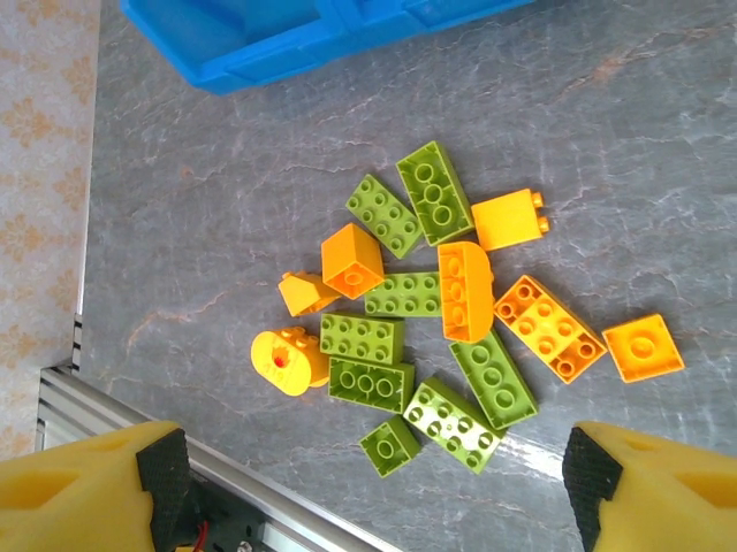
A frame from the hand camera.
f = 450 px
Vertical direction in the photo, the green brick at [508, 403] to the blue bin at [265, 46]: up.
To avoid the blue bin at [265, 46], the gripper should sidestep right.
Side of the gripper the orange brick at [640, 344] is on (as seen in the image): right
Compared with the blue bin at [265, 46], the green brick at [508, 403] sits to the right in the photo.
For the blue bin at [265, 46] versus the orange brick at [640, 344] in the camera frame, the vertical direction is up.
